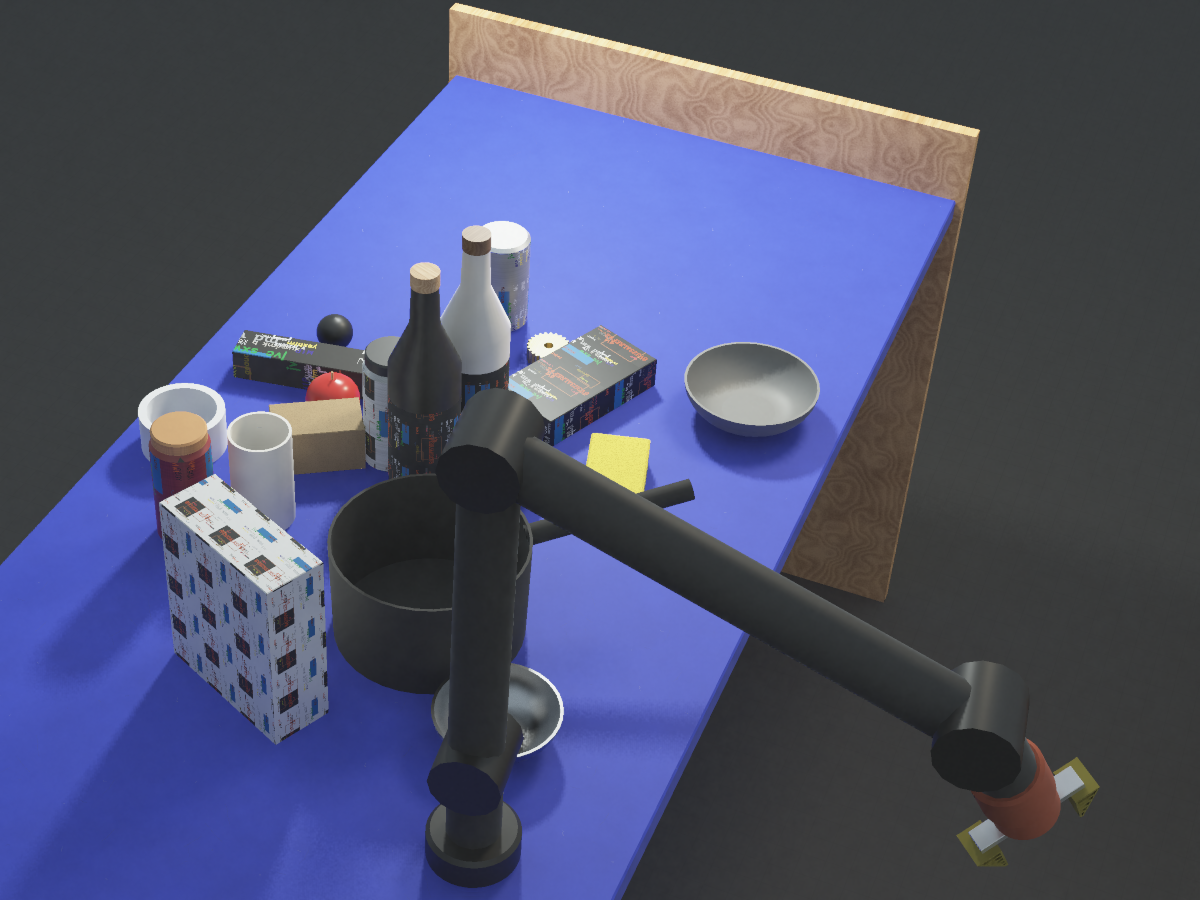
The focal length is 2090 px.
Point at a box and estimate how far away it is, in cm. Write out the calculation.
Position in the image: (325, 434)
Edges: (315, 401), (321, 471)
Span in pixels = √((321 − 315)² + (471 − 401)²) = 70 px
Real span ≈ 7.6 cm
Distance = focal length × real span / span in pixels = 2090 × 7.6 / 70 = 226.9 cm
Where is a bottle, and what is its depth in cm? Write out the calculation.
Position in the image: (422, 382)
Edges: (387, 371), (461, 370)
Span in pixels = √((461 − 387)² + (371 − 370)²) = 74 px
Real span ≈ 7.5 cm
Distance = focal length × real span / span in pixels = 2090 × 7.5 / 74 = 211.8 cm
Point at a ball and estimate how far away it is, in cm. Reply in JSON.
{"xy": [334, 330], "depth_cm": 242.3}
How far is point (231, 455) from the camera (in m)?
2.147
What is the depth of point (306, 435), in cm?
224.5
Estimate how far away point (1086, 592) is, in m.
3.293
